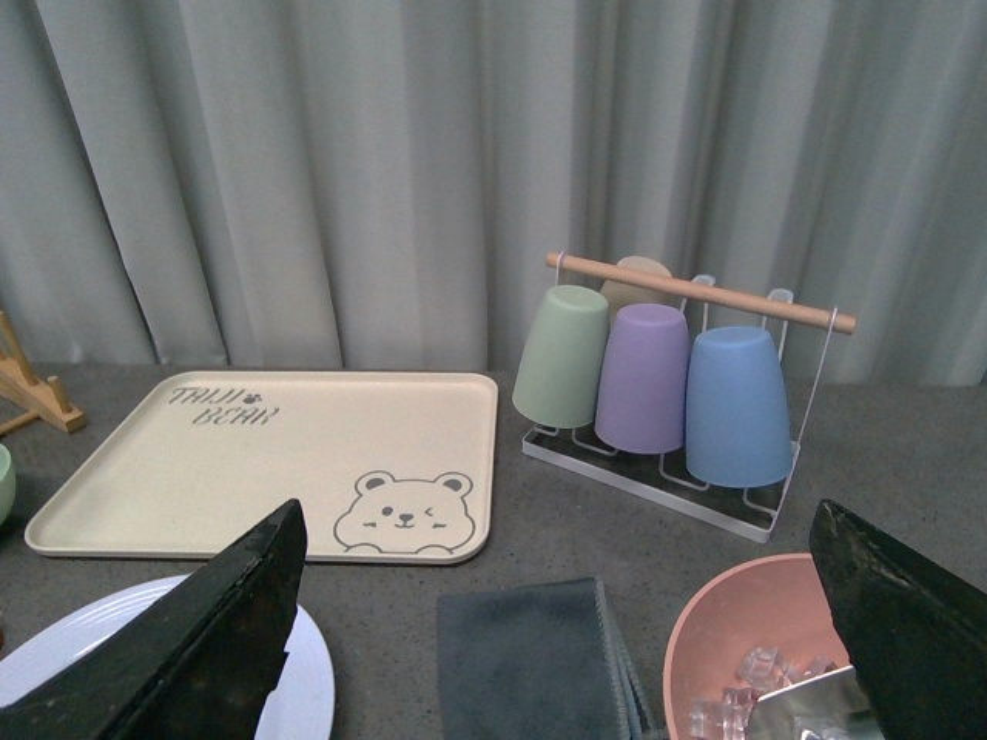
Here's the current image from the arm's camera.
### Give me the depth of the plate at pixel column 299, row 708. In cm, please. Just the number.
35.3

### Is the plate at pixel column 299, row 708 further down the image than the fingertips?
yes

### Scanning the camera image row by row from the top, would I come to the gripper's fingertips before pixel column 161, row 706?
yes

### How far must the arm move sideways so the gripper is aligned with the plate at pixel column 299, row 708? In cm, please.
left: 12.1

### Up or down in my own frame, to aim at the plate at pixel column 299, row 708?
down

